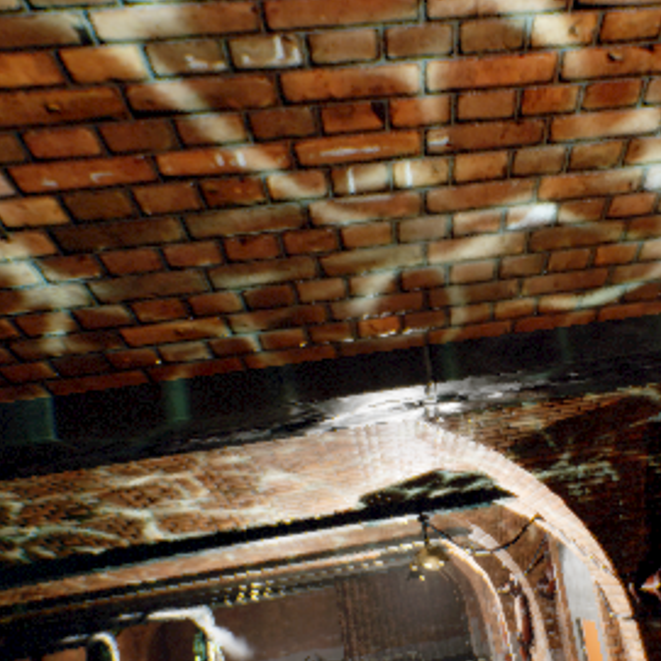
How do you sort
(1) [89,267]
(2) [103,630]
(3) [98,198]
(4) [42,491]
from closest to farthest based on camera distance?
(3) [98,198] < (1) [89,267] < (4) [42,491] < (2) [103,630]

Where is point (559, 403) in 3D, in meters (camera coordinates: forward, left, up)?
(5.57, -1.72, -0.55)

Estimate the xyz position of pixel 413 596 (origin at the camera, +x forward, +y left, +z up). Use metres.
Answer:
(30.57, -3.41, -10.77)

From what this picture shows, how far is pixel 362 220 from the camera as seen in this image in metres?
2.21

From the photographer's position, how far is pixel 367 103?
1.86 metres

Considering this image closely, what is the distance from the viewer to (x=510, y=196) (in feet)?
7.09

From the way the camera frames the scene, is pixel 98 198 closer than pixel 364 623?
Yes

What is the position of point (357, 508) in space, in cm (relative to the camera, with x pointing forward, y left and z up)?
(752, -30, -174)

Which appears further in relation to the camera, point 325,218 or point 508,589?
point 508,589

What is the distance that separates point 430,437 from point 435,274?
150 inches

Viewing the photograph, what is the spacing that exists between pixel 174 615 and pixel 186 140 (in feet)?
89.8

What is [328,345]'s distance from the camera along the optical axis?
2.74m

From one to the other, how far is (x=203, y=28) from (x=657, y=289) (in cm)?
172

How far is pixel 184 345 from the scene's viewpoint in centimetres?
267

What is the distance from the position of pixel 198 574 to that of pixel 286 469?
6664 millimetres

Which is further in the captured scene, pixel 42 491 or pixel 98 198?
pixel 42 491

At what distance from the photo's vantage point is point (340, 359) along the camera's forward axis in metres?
2.81

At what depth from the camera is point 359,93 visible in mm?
1833

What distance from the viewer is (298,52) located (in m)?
1.73

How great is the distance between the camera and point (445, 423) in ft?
18.5

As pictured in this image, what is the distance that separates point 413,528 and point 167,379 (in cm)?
976

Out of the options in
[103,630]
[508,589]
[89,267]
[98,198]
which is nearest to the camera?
[98,198]

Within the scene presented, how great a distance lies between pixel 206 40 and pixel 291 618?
41608 mm
